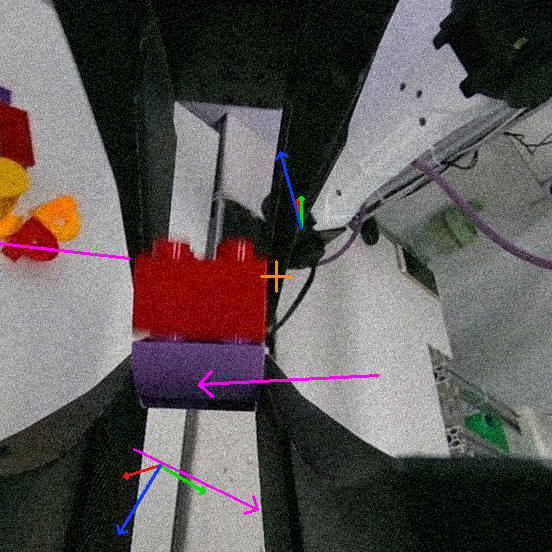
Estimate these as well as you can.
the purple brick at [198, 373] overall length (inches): 1.2
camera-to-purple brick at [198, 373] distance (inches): 4.7
